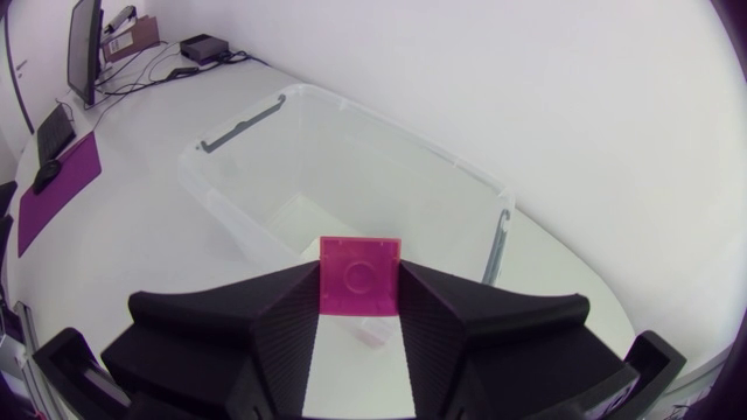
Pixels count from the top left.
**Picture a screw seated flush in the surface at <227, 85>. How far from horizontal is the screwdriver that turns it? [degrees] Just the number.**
90

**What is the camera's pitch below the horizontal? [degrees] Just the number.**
51

